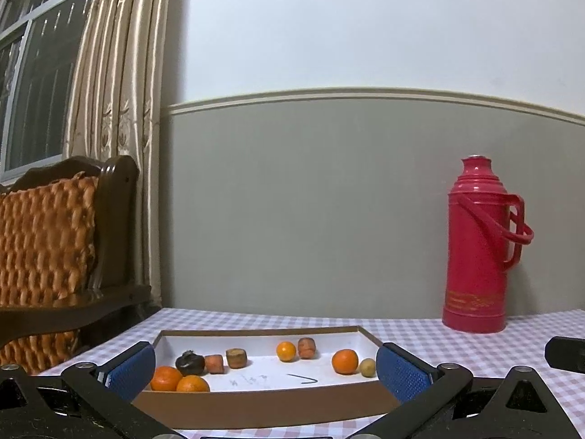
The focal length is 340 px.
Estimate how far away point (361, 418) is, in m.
0.344
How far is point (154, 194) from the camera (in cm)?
85.1
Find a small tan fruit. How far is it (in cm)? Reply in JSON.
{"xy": [367, 367], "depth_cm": 44.7}
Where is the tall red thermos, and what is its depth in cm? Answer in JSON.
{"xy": [479, 249], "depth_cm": 58.6}
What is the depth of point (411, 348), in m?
0.553
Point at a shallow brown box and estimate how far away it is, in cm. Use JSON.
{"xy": [263, 408], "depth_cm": 32.9}
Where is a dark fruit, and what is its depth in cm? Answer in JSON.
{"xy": [190, 361], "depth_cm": 45.0}
